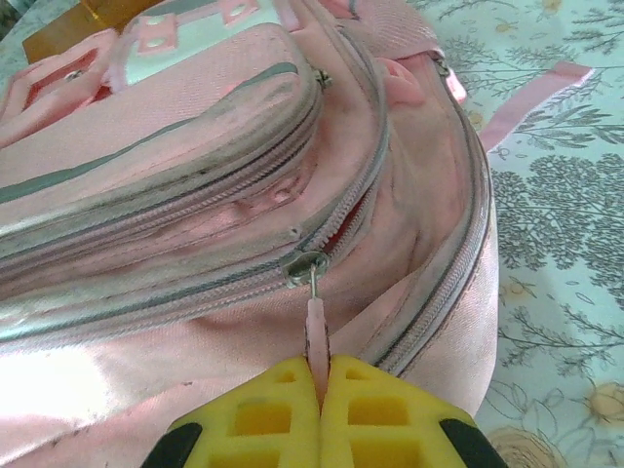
[request] dist point (431, 415) to the metal slider at (305, 264) in cm?
[reply] 6.5 cm
[request] Depth-wise, which is further back, the metal slider at (305, 264) or point (97, 136)?
[reply] point (97, 136)
[request] Which is closer: point (276, 19), point (385, 430)?
[reply] point (385, 430)
[request] Range to point (587, 258) in cm?
[reply] 21.4 cm
[request] Need depth of point (431, 415) from the camera. Report lengths in cm.
[reply] 6.4 cm
[request] Depth estimate for point (535, 327), please. Report lengths in cm.
[reply] 20.6 cm
